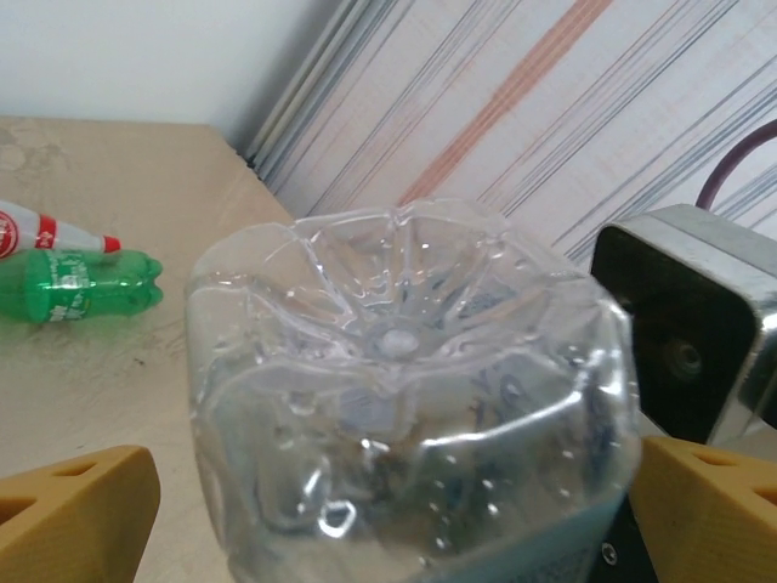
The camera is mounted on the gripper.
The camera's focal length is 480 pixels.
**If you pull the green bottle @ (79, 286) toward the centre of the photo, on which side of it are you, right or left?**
right

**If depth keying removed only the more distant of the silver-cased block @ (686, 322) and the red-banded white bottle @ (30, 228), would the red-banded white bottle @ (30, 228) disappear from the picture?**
yes

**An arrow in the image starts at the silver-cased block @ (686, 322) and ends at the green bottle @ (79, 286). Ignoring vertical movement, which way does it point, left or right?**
left

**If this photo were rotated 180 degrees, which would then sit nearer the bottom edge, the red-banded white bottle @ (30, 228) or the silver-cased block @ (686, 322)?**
the red-banded white bottle

